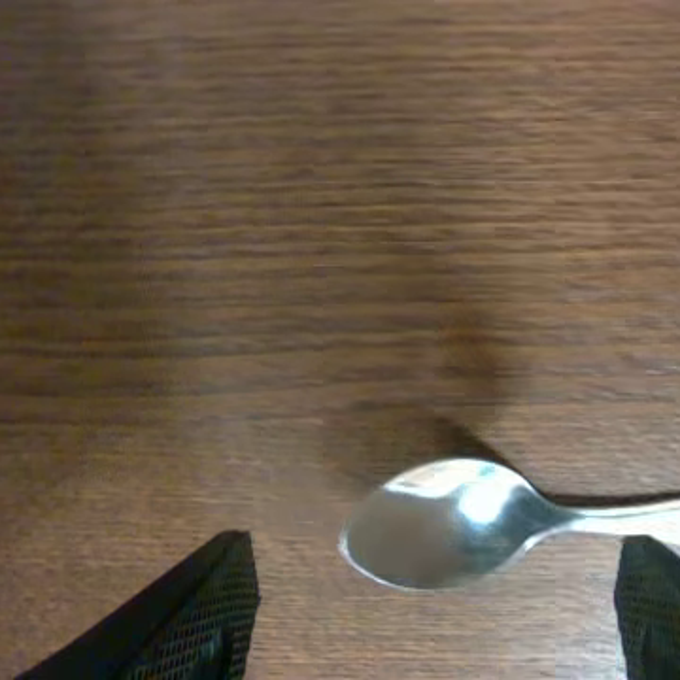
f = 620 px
Hey, is the hand aimed at the metal spoon at pixel (x=588, y=520) to within about 0.7 inches?
[a] No
[b] Yes
[a]
Suppose you drive the end effector forward by 3 inches. Would you still come up short of the metal spoon at pixel (x=588, y=520)?
[a] Yes
[b] No
[b]
